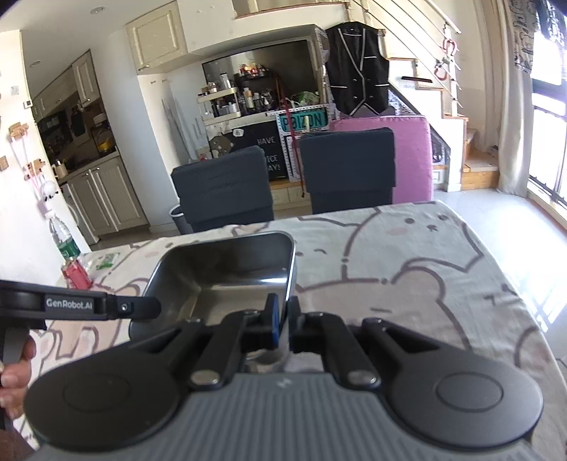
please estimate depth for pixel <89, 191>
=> 2.28m
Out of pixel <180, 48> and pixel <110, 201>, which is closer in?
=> Pixel <180, 48>
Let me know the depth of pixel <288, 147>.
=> 2.03m
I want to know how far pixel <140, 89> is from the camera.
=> 1.70m
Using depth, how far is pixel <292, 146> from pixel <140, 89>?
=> 1.40m
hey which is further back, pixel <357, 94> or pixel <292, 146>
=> Pixel <292, 146>
